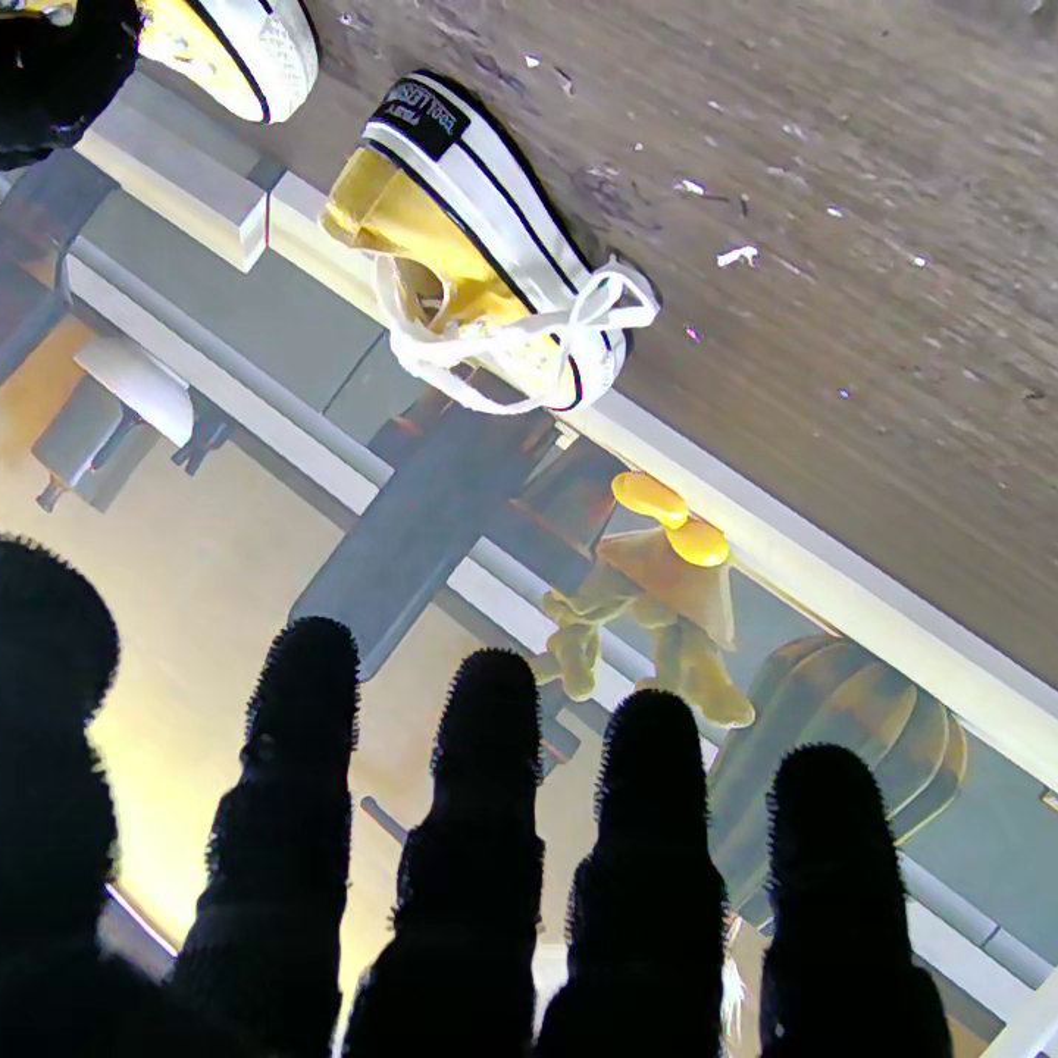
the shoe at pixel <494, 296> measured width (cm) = 9.2
